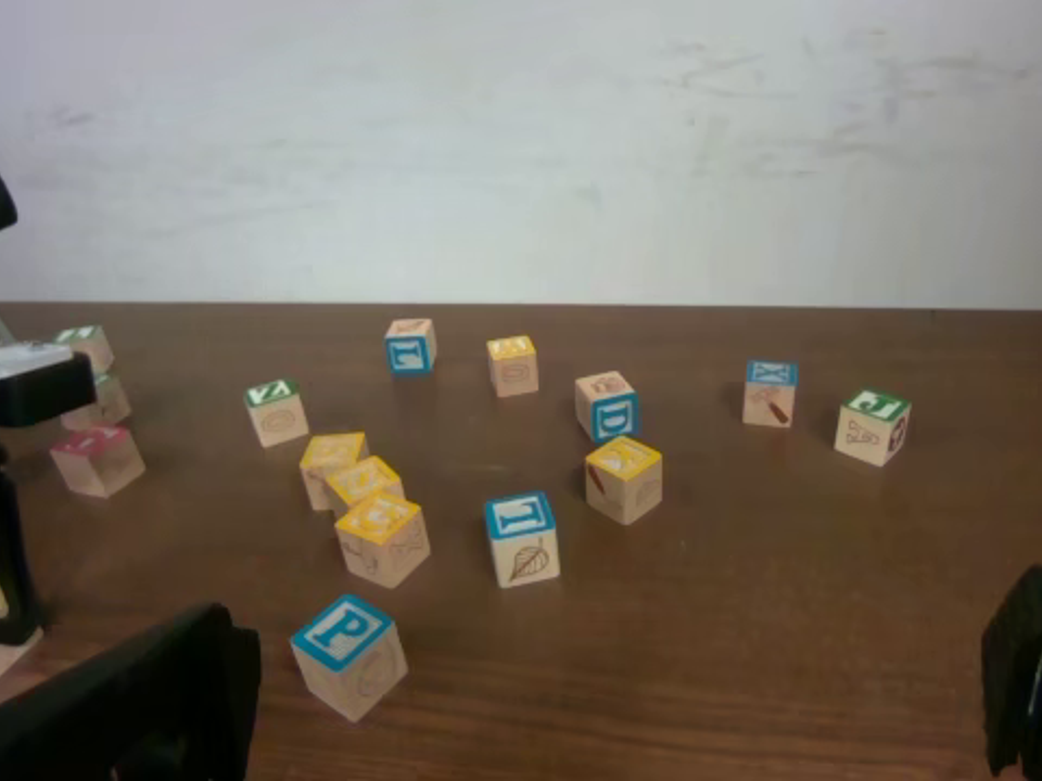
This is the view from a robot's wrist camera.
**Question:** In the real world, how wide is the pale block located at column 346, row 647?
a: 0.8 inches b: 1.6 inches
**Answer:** b: 1.6 inches

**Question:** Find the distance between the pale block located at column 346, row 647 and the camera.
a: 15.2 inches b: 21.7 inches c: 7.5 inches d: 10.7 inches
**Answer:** d: 10.7 inches

